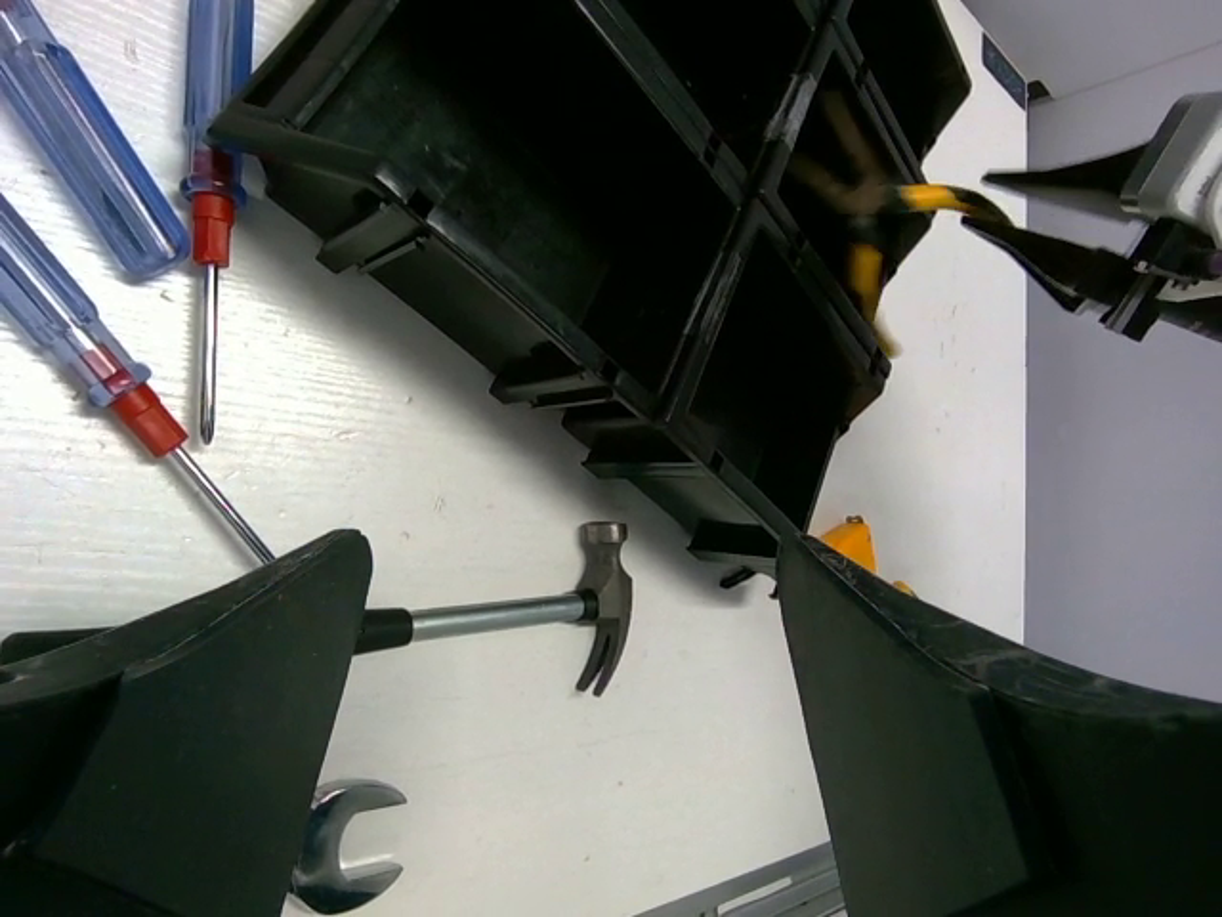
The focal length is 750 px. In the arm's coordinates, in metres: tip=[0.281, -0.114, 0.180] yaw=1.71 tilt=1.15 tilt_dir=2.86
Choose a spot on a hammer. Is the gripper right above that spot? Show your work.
Hammer: at (600, 602)
Going straight down, the gripper lands at: (272, 544)
Error right in the image ≈ 0.146 m
Error up in the image ≈ -0.026 m
Image right, in the arm's axes = (cos(yaw), sin(yaw)) = (cos(1.71), sin(1.71)) = (-0.139, 0.990)
Image up, in the arm's axes = (-sin(yaw), cos(yaw)) = (-0.990, -0.139)
Move = error right × image right + error up × image up = 0.146 × (-0.139, 0.990) + (-0.026) × (-0.990, -0.139) = (0.005, 0.148) m
Target = tip + move = (0.281, -0.114) + (0.005, 0.148) = (0.286, 0.034) m
Length of the move = √(0.005² + 0.148²) = 0.148 m
Lined up (within 0.02 m)? 0.148 ≥ 0.02, so no
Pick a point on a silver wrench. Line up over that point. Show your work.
Silver wrench: at (325, 887)
Going straight down, the gripper lands at: (272, 544)
Error right in the image ≈ 0.024 m
Error up in the image ≈ -0.127 m
Image right, in the arm's axes = (cos(yaw), sin(yaw)) = (cos(1.71), sin(1.71)) = (-0.139, 0.990)
Image up, in the arm's axes = (-sin(yaw), cos(yaw)) = (-0.990, -0.139)
Move = error right × image right + error up × image up = 0.024 × (-0.139, 0.990) + (-0.127) × (-0.990, -0.139) = (0.122, 0.041) m
Target = tip + move = (0.281, -0.114) + (0.122, 0.041) = (0.403, -0.073) m
Length of the move = √(0.122² + 0.041²) = 0.129 m
Already lined up (within 0.02 m)? 0.129 ≥ 0.02, so no
